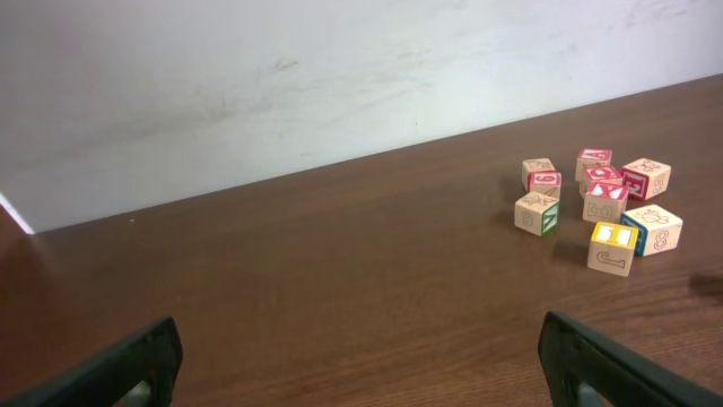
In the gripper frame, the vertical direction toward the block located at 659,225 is down.
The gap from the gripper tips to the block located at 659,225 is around 332mm.
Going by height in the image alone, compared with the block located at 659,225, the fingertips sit lower.
